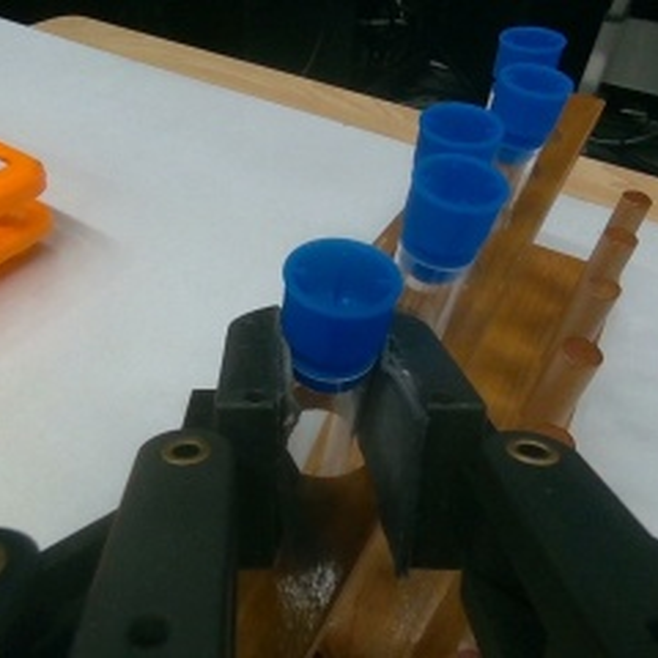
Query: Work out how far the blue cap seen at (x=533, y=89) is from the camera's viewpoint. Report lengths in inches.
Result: 6 in
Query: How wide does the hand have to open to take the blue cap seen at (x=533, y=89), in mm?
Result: 15 mm
